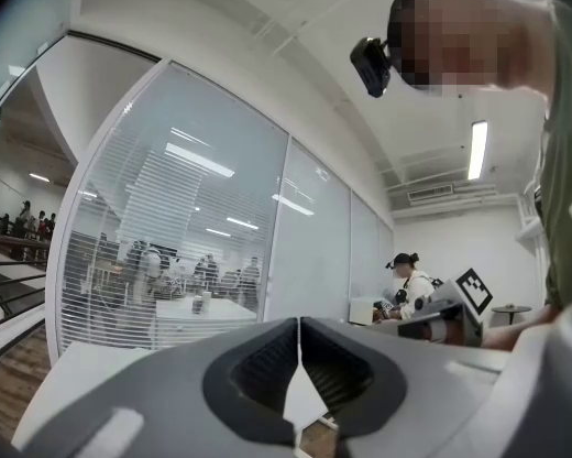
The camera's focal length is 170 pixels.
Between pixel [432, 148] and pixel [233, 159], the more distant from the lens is pixel [432, 148].
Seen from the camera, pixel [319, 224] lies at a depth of 1451 mm.
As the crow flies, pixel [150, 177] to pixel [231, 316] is 819 mm.
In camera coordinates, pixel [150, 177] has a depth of 645 mm.
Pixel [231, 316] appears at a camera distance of 822 mm.
